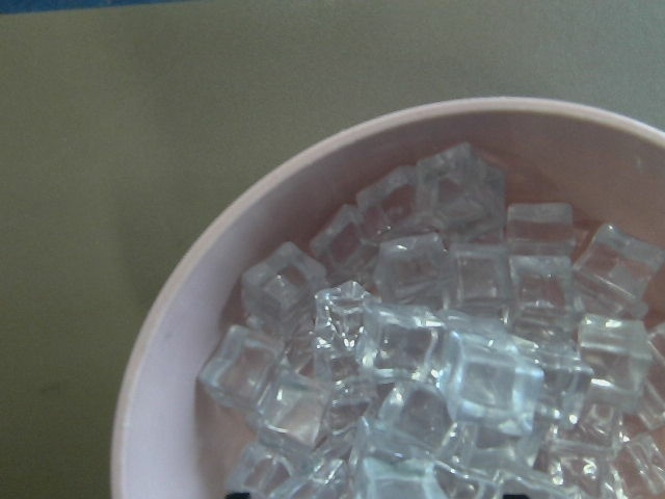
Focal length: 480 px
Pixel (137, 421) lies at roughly 5.0 in from the camera.
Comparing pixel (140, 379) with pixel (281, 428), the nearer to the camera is pixel (140, 379).
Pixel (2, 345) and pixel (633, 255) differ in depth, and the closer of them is pixel (633, 255).
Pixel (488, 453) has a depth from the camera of 6.4 in.
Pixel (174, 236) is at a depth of 8.5 in.
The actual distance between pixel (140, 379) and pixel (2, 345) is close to 5.5 in.
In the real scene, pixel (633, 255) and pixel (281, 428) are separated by 5.4 in, point to point.
